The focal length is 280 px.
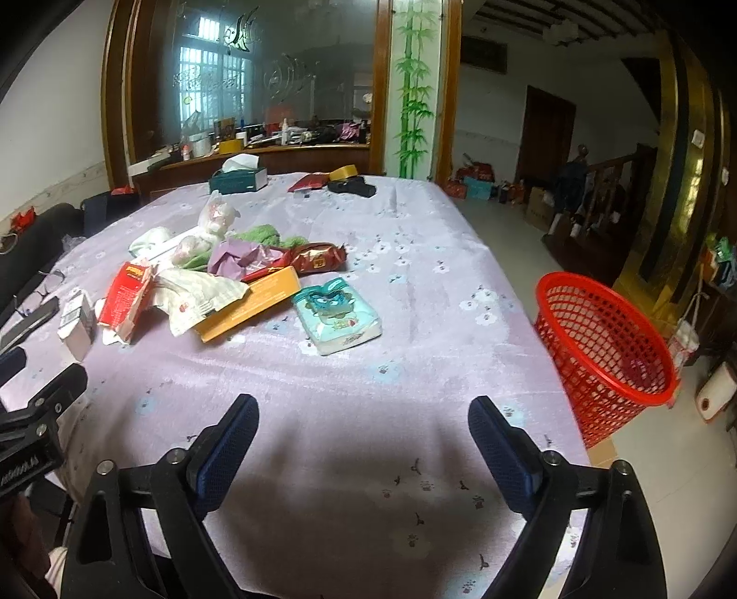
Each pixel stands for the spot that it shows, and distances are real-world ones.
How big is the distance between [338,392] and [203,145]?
4.211ft

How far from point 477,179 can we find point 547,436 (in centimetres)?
435.2

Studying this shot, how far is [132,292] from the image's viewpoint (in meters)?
0.215

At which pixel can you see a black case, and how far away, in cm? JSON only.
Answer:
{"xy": [350, 187], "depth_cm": 60.0}

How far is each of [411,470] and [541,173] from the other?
5034mm

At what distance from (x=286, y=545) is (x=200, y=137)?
136.9 centimetres

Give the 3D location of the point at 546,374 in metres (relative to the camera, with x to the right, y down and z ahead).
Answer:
(0.150, 0.046, 0.194)

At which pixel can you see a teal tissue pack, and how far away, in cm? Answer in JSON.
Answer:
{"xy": [339, 316], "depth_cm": 22.3}

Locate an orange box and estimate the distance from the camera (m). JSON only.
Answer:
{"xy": [251, 307], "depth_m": 0.224}

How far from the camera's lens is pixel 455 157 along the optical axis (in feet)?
12.043

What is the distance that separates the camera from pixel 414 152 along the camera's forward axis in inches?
39.74

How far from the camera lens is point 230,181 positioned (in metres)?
0.616

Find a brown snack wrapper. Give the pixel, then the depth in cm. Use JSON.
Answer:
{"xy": [318, 258], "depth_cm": 29.8}

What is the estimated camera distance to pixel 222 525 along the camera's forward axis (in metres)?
0.105

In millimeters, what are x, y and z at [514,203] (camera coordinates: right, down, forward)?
(2314, -1760, 3619)

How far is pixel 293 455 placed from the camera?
147mm

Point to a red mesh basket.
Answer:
(604, 346)

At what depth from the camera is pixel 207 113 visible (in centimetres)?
91.8

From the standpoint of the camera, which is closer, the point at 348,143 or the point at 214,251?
the point at 214,251

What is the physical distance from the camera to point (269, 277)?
0.766 feet

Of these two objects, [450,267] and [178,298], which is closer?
[178,298]
